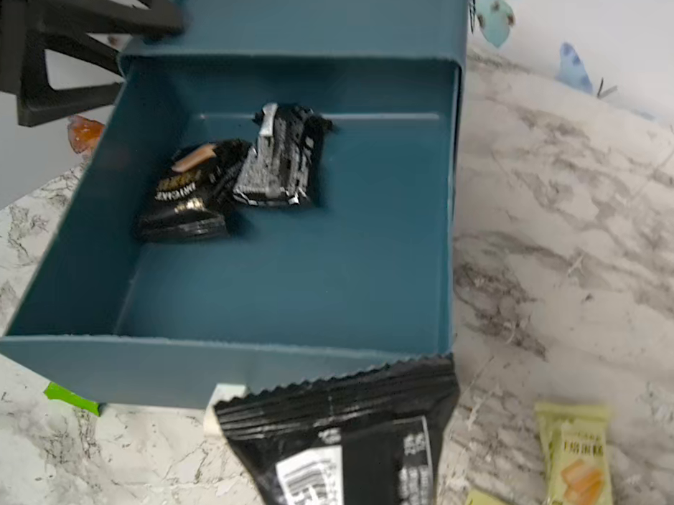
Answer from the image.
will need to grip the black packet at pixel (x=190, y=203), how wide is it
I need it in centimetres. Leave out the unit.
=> 4.6
